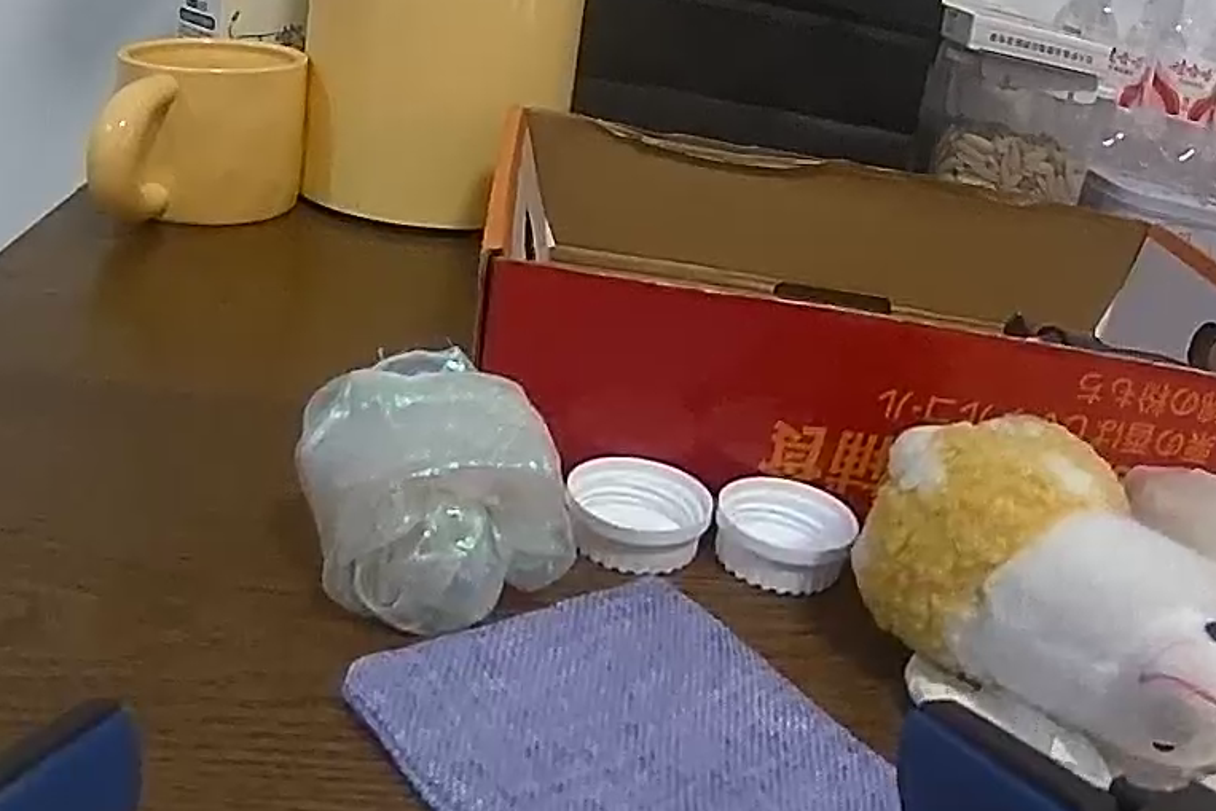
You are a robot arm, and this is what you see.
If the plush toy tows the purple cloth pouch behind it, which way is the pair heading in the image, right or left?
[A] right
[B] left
[A] right
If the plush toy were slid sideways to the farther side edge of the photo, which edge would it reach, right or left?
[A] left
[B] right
[A] left
